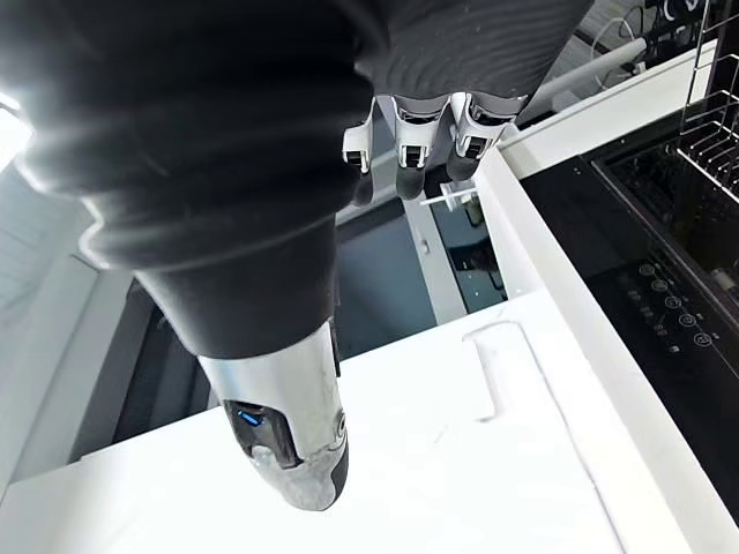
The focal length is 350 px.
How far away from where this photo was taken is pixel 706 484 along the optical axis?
25.8cm

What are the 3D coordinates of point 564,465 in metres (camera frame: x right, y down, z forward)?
(0.437, 0.373, 0.745)

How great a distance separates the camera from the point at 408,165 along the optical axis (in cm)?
16.9

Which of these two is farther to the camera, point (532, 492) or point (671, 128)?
point (532, 492)

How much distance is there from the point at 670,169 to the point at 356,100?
603mm

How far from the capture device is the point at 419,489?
33.58 inches

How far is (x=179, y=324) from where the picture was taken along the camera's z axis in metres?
0.062

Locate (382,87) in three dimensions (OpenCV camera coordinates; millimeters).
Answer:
(5, -47, 80)

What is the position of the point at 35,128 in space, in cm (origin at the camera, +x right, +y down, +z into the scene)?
(-4.0, -2.0, 4.2)

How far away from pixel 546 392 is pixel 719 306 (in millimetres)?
543

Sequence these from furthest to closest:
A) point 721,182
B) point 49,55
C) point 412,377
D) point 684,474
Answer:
point 412,377, point 721,182, point 684,474, point 49,55

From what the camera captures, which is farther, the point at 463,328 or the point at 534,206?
the point at 463,328

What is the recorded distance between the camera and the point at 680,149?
47.8cm

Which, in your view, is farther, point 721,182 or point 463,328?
point 463,328

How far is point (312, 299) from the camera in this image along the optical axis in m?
0.063

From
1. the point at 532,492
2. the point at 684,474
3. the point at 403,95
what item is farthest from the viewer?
the point at 532,492

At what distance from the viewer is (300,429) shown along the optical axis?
0.073m

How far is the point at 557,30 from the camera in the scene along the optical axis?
0.251ft

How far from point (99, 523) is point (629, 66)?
240.3 cm

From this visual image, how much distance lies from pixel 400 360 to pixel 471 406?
26.0cm

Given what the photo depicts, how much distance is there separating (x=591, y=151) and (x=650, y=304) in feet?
0.919

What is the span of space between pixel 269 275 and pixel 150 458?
1.533 meters

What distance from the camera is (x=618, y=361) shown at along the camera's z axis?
0.333m
